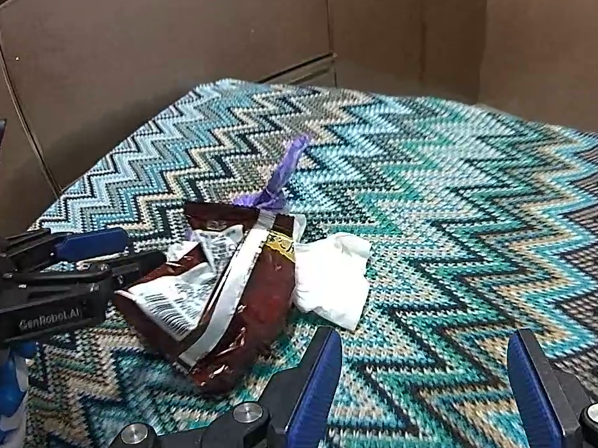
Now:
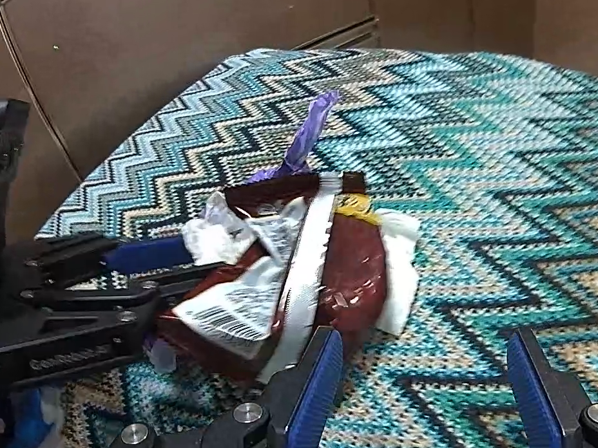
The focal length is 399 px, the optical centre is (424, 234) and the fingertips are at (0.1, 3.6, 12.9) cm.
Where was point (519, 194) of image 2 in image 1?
[452, 222]
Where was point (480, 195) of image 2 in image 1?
[420, 223]
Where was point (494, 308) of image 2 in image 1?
[429, 311]
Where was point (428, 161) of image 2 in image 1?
[378, 194]
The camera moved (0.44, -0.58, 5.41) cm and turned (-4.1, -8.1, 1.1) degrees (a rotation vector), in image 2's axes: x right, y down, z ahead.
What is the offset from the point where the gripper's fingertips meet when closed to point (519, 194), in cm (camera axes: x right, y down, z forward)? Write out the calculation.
Same point in image 1: (452, 222)
Lens distortion: too large to triangulate
Depth: about 24.0 cm
Right of the camera: about 5.9 cm
Down from the camera: about -2.5 cm
From the fingertips = (right, down, depth) - fingertips = (5.9, -2.5, 24.0) - (0.1, 3.6, 12.9) = (5.8, -6.1, 11.1) cm
Between the fingers? no
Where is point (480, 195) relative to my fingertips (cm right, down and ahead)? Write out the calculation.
Same point in image 1: (420, 223)
Lens distortion: small
Without the rotation = (420, 223) rotated by (4.1, 8.1, -1.1) degrees = (476, 194)
Parallax in x = 476 - 480 = -4 px, too small to triangulate
Depth: about 24.3 cm
Right of the camera = (x - centre x) * depth / focal length = (480 - 424) * 24.3 / 399 = 3.4 cm
Down from the camera = (y - centre y) * depth / focal length = (195 - 234) * 24.3 / 399 = -2.4 cm
From the fingertips = (right, down, depth) - fingertips = (3.4, -2.4, 24.3) - (0.1, 3.6, 12.9) = (3.3, -6.0, 11.4) cm
Between the fingers? no
